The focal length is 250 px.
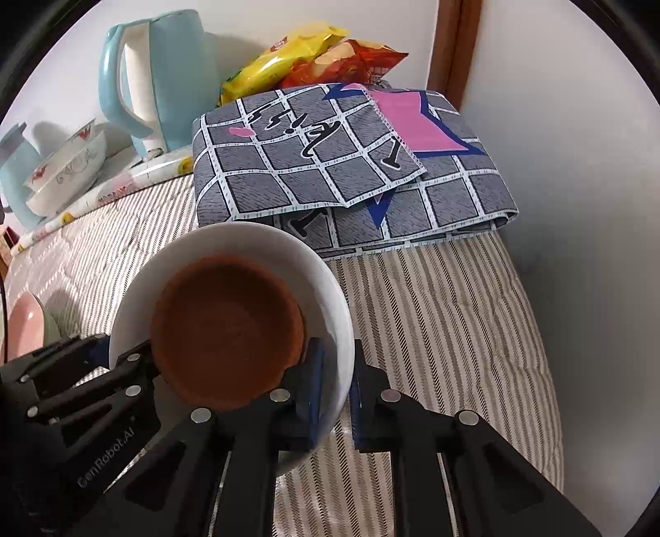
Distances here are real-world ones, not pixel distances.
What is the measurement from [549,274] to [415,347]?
0.253 m

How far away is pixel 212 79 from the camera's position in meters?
0.215

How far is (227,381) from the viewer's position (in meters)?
0.100

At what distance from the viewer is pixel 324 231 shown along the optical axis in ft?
0.599

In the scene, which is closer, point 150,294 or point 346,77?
point 150,294

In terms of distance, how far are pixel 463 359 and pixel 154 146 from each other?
378mm

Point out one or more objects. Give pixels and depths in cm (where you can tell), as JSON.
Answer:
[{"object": "brown bowl", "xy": [227, 331], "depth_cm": 11.0}, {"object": "pink plate", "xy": [25, 326]}]

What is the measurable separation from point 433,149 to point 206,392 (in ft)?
0.768

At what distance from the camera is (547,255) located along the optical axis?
24.5cm

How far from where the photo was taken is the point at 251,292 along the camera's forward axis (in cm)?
11.4

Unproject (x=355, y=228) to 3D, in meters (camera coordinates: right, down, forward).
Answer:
(0.015, -0.040, 0.187)

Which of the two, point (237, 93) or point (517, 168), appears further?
point (517, 168)

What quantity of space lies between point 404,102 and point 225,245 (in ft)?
0.679

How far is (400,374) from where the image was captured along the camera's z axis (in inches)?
5.69

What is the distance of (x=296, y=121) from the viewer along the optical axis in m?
0.190

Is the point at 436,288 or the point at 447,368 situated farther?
the point at 436,288

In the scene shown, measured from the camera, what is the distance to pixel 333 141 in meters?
0.190

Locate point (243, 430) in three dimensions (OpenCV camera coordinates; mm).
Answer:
(-25, 41, 59)
